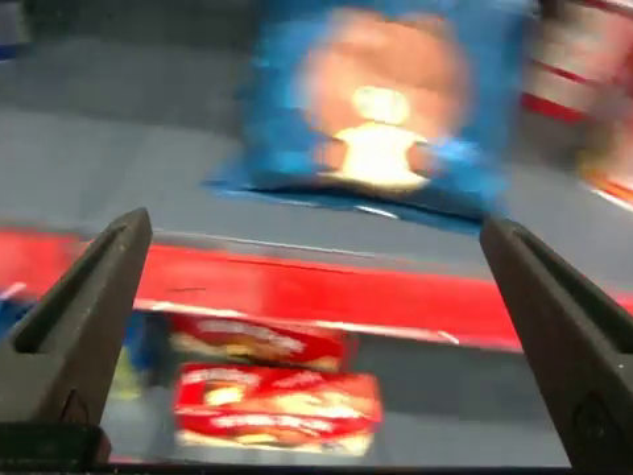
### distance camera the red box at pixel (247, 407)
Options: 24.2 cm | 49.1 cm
49.1 cm

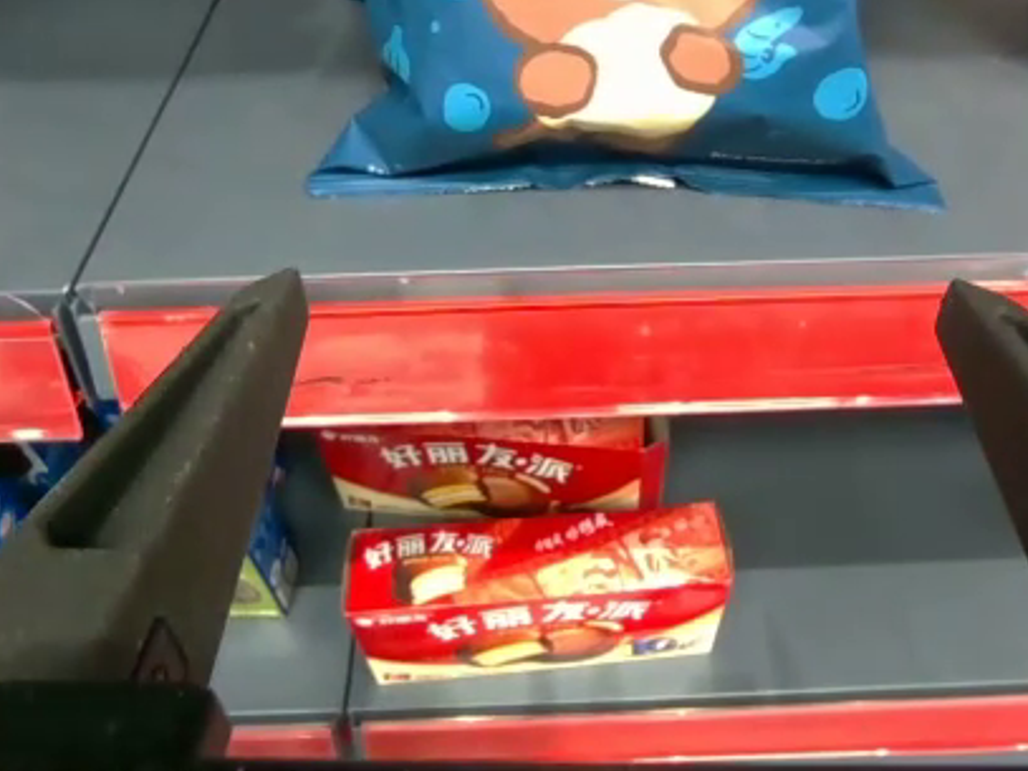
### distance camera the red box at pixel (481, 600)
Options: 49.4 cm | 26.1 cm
49.4 cm

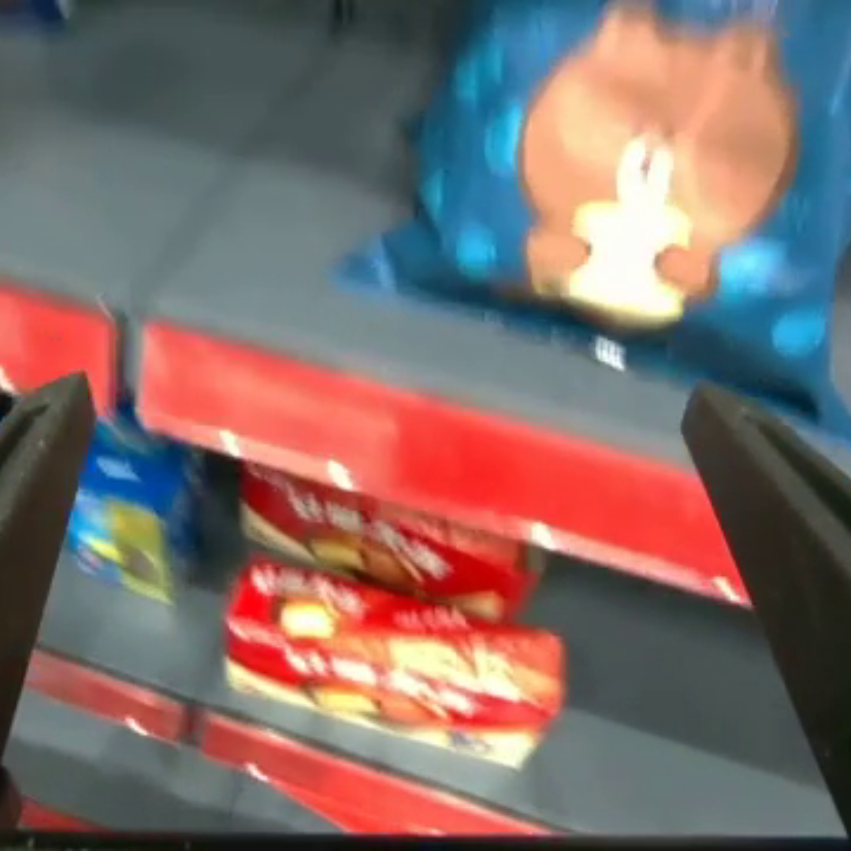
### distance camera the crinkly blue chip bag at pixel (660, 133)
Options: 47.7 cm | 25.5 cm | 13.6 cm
25.5 cm

